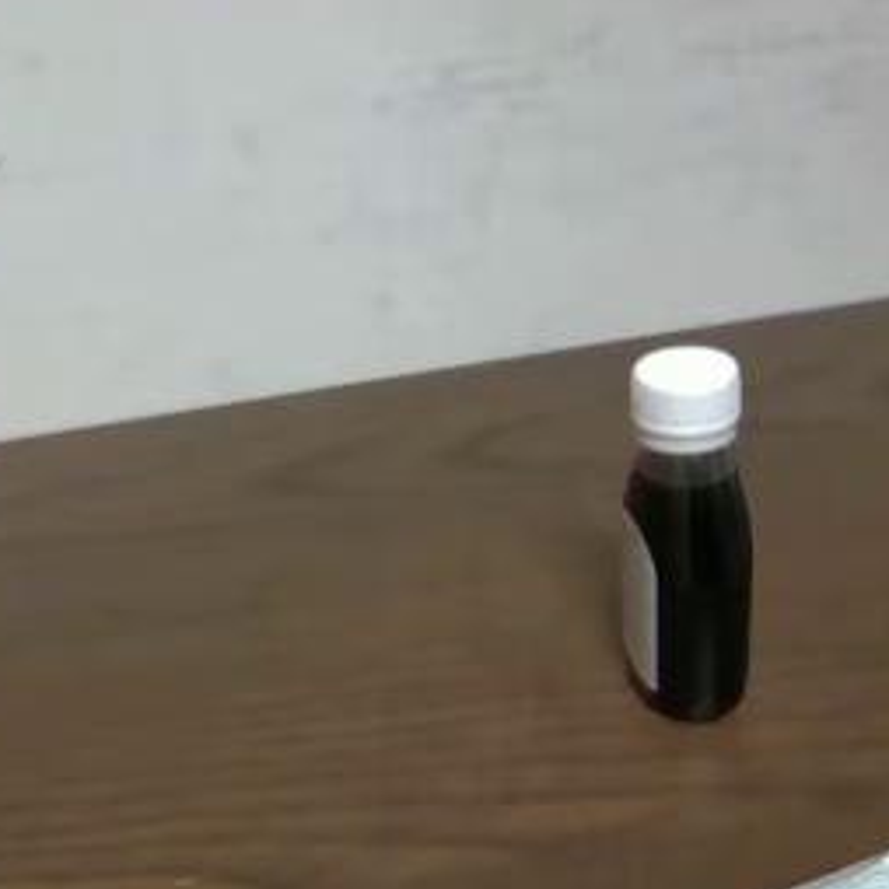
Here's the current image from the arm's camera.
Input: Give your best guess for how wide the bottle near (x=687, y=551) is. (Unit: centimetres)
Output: That'd be about 3cm.
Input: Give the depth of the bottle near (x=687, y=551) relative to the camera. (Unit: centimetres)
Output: The camera is 33cm from the bottle near (x=687, y=551).
